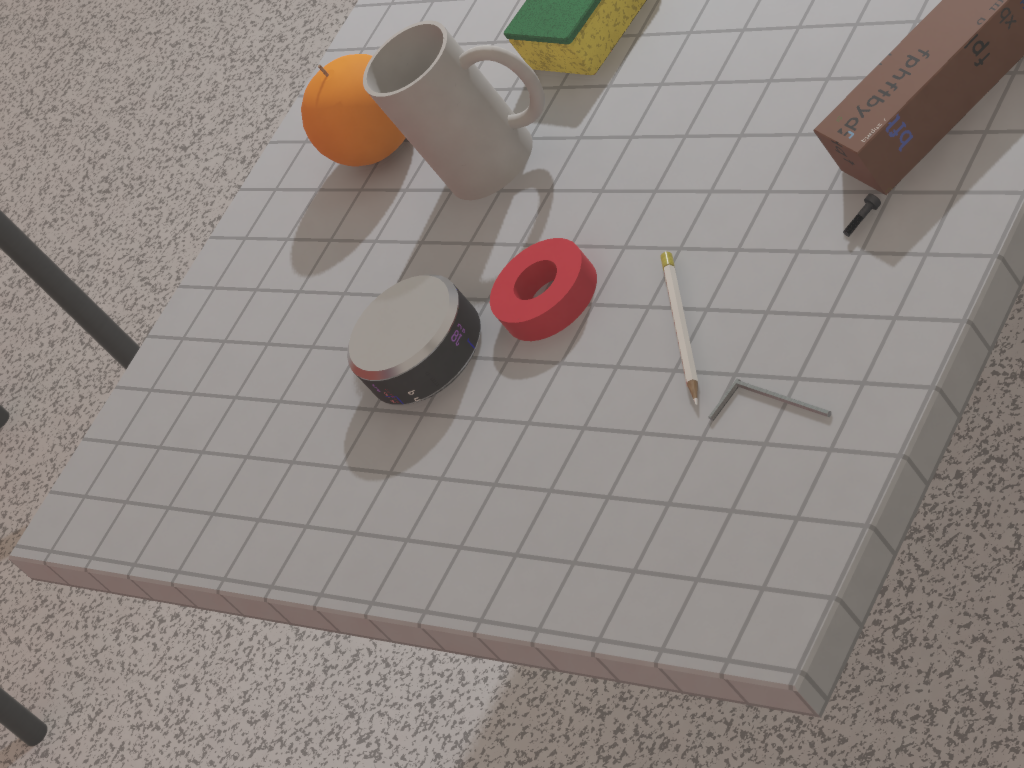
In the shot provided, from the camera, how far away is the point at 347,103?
1829 millimetres

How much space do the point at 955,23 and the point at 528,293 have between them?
319 mm

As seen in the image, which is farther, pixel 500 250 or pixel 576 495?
pixel 500 250

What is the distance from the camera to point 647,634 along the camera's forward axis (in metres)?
1.441

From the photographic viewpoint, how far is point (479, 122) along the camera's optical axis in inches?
68.79

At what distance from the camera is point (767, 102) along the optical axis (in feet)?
5.496

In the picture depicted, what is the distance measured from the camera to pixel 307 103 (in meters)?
1.849

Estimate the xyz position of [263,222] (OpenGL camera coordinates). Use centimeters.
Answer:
(-18.0, 11.7, -191.6)

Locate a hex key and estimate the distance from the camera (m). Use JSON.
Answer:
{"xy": [765, 393], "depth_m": 1.504}

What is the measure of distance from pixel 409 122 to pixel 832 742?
0.688 metres

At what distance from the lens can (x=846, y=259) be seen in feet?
5.057

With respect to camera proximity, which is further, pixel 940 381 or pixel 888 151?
pixel 888 151

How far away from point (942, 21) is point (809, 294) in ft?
0.600

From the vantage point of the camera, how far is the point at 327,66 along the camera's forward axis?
1.857 m

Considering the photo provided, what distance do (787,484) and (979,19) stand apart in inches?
12.16

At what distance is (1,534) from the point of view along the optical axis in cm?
298.8

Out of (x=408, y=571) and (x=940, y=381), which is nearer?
(x=940, y=381)

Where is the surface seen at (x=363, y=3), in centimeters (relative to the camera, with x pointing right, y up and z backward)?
(-11.4, 29.1, -203.1)
